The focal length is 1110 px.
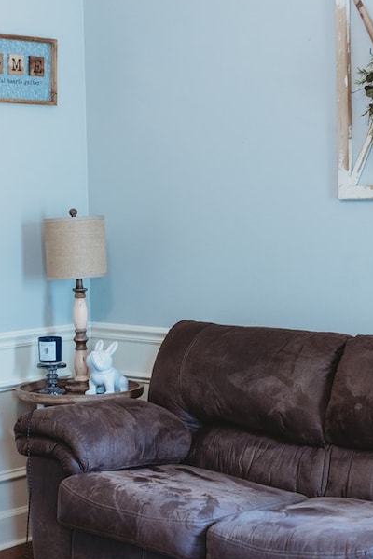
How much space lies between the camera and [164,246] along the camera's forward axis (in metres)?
4.61

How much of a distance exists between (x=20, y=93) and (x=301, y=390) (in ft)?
5.88

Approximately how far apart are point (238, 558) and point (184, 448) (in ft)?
2.96

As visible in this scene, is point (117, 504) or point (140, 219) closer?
point (117, 504)

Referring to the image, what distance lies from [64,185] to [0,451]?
45.8 inches

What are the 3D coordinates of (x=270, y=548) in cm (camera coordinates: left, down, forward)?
(-23, 74, 302)

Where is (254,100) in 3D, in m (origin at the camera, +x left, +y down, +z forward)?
(-0.26, -0.69, 4.28)

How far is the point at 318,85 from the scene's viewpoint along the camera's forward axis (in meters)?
4.08

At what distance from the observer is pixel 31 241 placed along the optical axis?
4640 millimetres

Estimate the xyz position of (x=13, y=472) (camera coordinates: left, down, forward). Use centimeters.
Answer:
(71, 79, 454)

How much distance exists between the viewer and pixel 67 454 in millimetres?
3653

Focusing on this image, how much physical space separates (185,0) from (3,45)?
2.45ft

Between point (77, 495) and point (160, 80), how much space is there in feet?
6.10

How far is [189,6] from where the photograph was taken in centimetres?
448

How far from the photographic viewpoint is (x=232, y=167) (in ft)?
14.3

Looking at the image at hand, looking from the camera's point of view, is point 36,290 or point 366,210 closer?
point 366,210

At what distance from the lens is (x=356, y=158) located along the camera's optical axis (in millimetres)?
3953

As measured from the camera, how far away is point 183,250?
455cm

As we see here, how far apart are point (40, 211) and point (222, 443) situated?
137cm

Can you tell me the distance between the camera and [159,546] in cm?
326

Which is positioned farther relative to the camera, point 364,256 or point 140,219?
point 140,219
